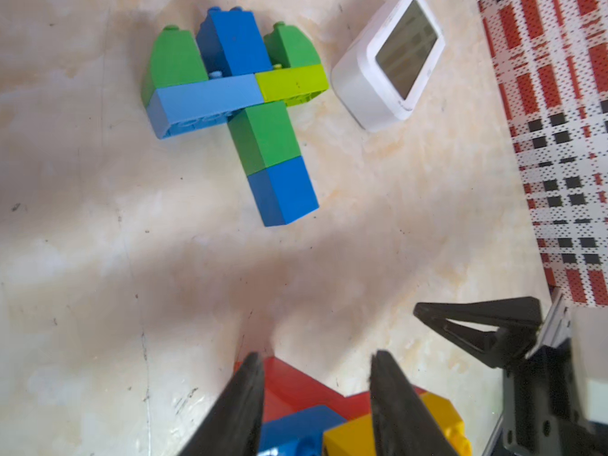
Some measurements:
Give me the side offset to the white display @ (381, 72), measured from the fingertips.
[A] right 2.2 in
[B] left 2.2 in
A
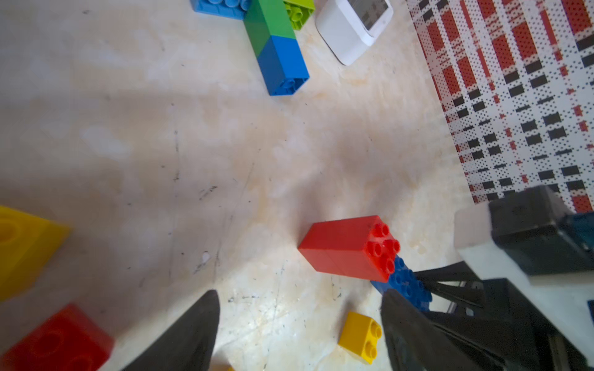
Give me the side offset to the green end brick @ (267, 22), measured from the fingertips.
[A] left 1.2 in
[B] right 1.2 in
A
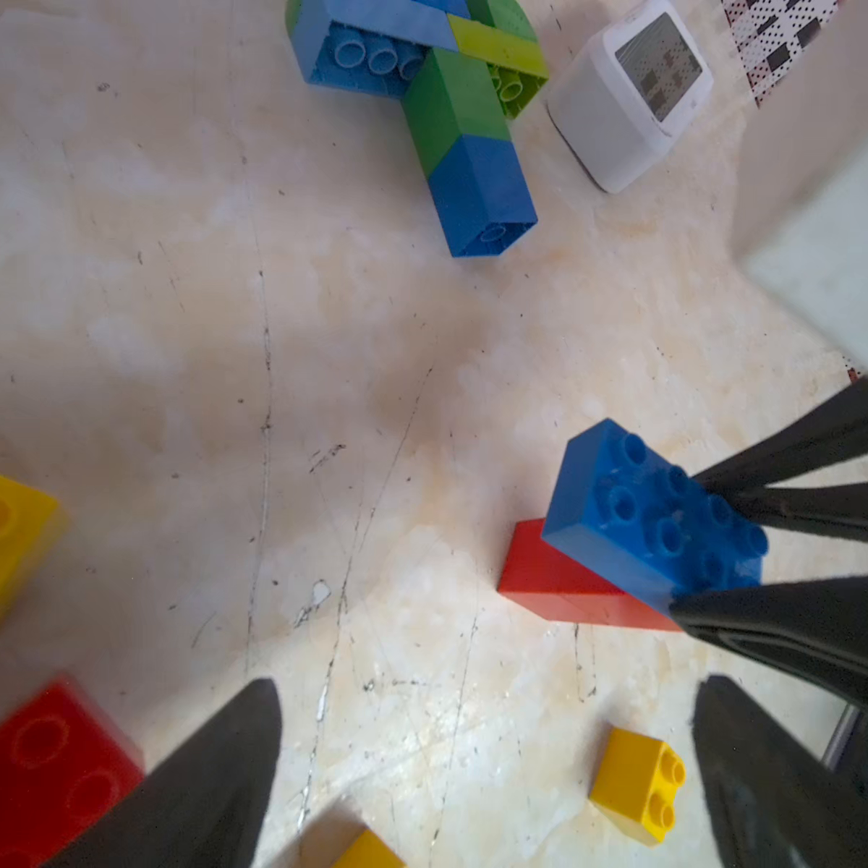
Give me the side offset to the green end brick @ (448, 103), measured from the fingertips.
left 0.7 in
